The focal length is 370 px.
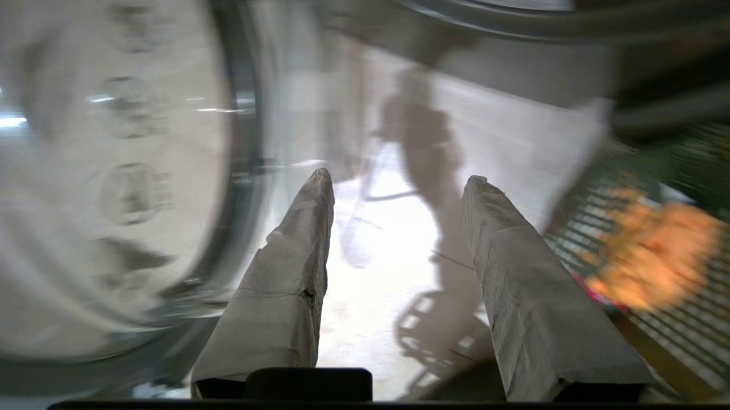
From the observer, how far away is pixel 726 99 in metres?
0.48
